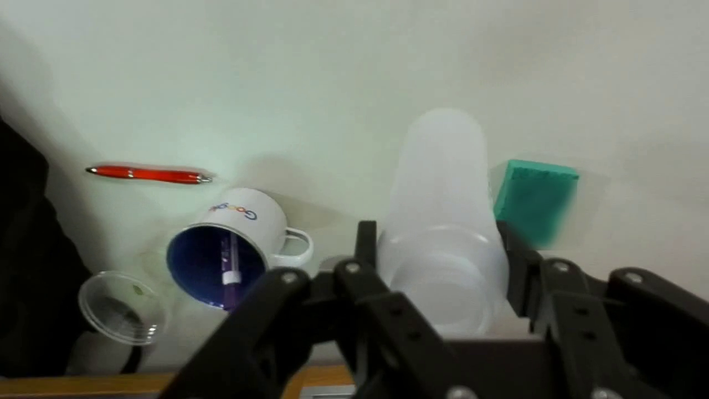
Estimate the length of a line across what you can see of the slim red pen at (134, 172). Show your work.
Actual size: about 13.2 cm
Edges: (86, 169), (212, 179)
Size in pixels = sqrt((212 - 86)^2 + (179 - 169)^2) = 126 px
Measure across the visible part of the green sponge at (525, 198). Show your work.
Actual size: about 6.8 cm
Edges: (500, 189), (565, 212)
Size in pixels = sqrt((565 - 500)^2 + (212 - 189)^2) = 69 px
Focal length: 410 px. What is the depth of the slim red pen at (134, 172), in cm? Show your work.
Distance from the camera = focal length * actual size / size in pixels = 410 * 13.2 / 126 = 43.0 cm
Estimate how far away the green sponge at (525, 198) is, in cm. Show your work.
Distance from the camera = focal length * actual size / size in pixels = 410 * 6.8 / 69 = 40.4 cm
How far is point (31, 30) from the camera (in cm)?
38.4
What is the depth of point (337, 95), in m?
0.380
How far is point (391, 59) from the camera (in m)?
0.360
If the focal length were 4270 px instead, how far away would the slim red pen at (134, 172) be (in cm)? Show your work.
Distance from the camera = focal length * actual size / size in pixels = 4270 * 13.2 / 126 = 447.3 cm
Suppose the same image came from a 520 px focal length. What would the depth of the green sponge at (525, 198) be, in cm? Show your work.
Distance from the camera = focal length * actual size / size in pixels = 520 * 6.8 / 69 = 51.2 cm
